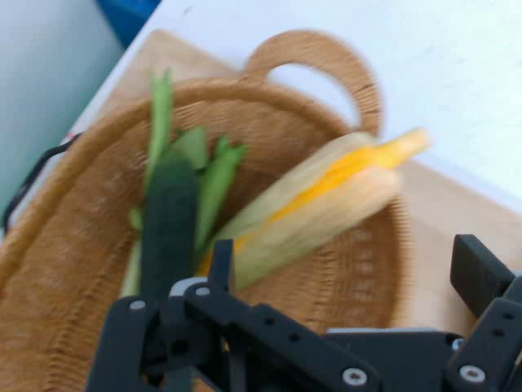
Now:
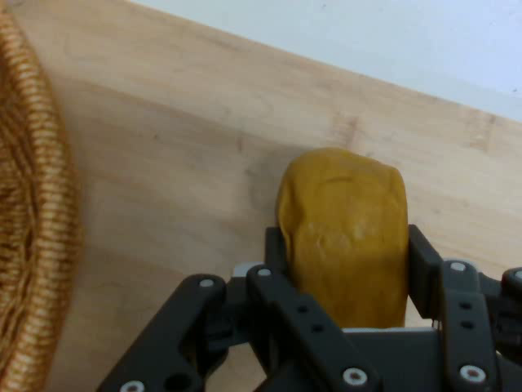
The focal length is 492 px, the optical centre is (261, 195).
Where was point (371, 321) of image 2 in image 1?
out of view
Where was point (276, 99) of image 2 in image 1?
[486, 229]
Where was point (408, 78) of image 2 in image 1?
out of view
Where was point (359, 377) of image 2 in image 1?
on the gripper
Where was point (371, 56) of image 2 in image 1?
out of view
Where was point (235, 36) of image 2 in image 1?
[465, 186]
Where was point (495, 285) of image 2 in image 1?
out of view
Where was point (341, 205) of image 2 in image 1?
out of view
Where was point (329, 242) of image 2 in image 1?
out of view
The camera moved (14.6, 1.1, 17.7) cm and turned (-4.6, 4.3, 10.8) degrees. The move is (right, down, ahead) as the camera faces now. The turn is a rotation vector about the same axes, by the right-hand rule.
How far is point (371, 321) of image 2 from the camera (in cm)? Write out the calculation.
Match in image 1: out of view, so can't triangulate
Depth by eye ≈ 16.5 cm
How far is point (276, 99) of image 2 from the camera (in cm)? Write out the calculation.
Match in image 1: (486, 229)
Lens distortion: small
Corrected for the turn = (486, 229) rotated by (4.6, -4.3, -10.8) degrees = (442, 151)
Disparity in x = 442 − 276 = 166 px
Pixels from centre = 442 − 261 = 181 px
Depth = (focal length × move right − pixels from centre × move ahead) ÷ disparity = (492 × 14.6 − 181 × 17.7) ÷ 166 = (7183.2 − 3203.7) ÷ 166 = 3979.5 ÷ 166 = 24.0 cm
